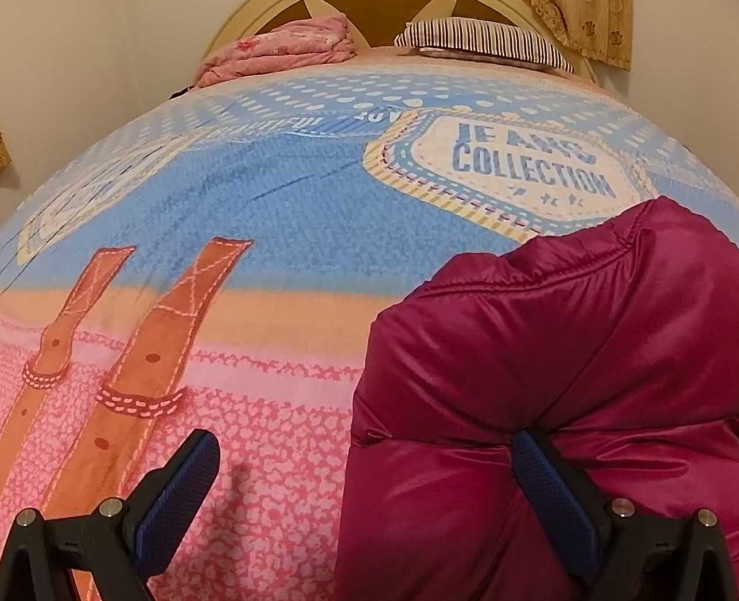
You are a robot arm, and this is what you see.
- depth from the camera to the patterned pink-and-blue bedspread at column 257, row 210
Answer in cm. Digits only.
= 26.1
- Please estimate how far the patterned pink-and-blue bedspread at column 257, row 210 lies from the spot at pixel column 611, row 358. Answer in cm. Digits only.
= 25.1
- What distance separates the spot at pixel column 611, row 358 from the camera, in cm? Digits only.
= 9.0
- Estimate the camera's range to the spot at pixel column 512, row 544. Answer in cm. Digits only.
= 7.6
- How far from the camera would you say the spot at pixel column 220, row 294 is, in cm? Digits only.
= 19.5
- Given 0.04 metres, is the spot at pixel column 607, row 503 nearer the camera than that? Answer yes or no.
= No
